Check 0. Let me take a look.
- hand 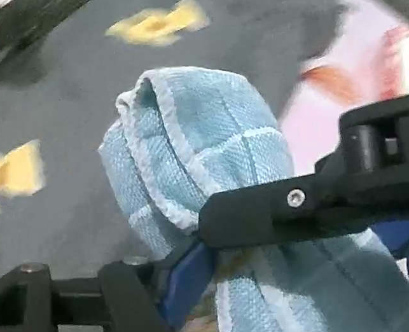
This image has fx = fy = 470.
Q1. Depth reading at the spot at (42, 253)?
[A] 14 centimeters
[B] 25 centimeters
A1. B

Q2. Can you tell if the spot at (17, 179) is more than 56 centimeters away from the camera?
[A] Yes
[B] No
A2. B

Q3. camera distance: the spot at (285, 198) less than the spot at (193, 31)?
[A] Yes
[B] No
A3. A

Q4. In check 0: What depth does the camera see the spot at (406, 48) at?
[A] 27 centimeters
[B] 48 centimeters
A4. B

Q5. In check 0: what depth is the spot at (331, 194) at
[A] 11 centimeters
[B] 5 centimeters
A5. A

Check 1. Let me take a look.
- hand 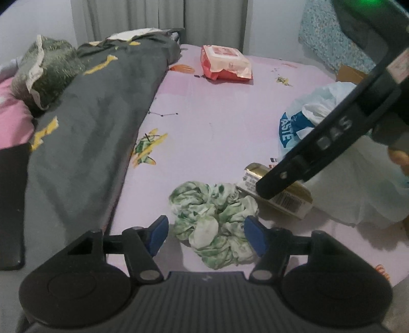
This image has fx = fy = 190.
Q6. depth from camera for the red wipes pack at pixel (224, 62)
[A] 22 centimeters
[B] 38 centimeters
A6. B

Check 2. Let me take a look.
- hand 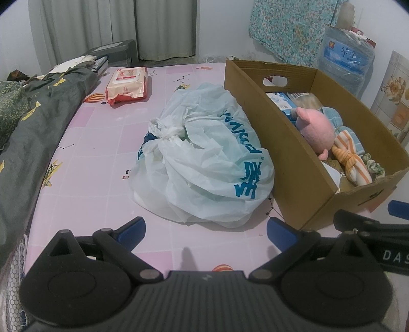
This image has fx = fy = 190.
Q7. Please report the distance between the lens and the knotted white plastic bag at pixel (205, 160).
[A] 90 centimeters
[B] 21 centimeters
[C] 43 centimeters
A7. B

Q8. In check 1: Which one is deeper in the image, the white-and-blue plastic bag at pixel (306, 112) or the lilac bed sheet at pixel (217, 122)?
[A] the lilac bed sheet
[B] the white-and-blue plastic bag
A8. A

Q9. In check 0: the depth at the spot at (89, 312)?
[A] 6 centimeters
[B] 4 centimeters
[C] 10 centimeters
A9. C

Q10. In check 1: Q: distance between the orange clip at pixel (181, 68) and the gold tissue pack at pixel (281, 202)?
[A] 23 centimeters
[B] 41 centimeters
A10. B

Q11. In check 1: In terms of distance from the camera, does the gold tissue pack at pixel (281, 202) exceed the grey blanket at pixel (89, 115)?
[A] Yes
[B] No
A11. B

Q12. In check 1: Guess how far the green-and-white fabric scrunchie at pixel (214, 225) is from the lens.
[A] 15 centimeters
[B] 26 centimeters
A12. A

